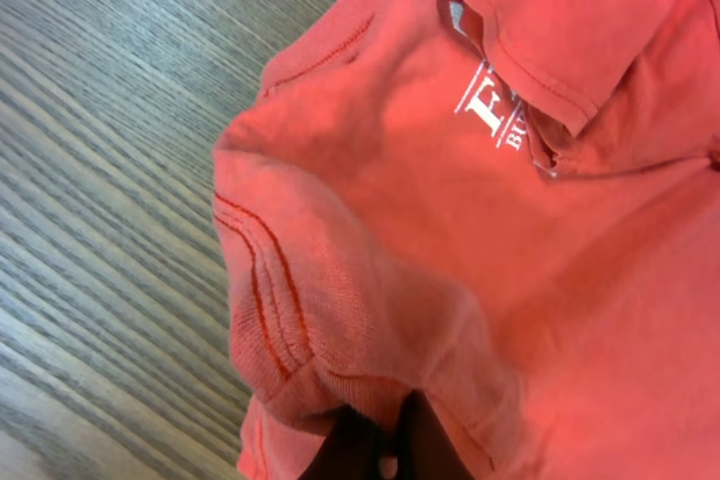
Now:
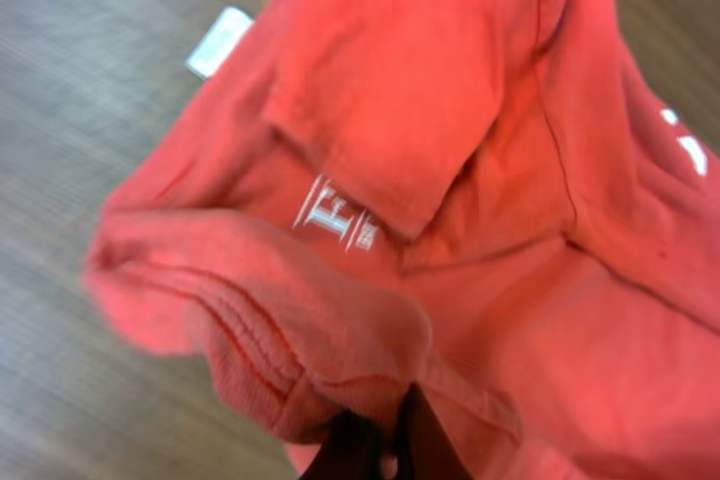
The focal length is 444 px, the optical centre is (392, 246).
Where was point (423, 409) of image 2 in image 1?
on the gripper
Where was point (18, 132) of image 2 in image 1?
[101, 72]
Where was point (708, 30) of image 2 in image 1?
out of view
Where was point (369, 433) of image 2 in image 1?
on the gripper
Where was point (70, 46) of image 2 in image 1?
out of view
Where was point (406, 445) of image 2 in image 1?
on the gripper
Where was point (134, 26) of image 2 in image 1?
out of view
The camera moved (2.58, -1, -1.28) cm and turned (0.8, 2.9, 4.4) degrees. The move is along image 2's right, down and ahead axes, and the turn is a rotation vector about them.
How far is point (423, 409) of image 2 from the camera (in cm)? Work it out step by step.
Same point in image 1: it moves with the camera, so can't triangulate
Depth ~ 7.7 cm
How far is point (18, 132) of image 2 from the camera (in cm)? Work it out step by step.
Same point in image 1: (101, 72)
Lens distortion: small
With the camera's turn undone = (101, 72) rotated by (-0.8, -2.9, -4.4) degrees = (57, 97)
Parallax in x = 57 - 18 = 39 px
Pixels from centre = 57 - 392 = -335 px
Depth = (focal length * move right - pixels from centre * move ahead) / parallax = (444 * 2.58 - (-335) * (-1.28)) / 39 = (1145.52 - 428.8) / 39 = 716.72 / 39 = 18.4 cm
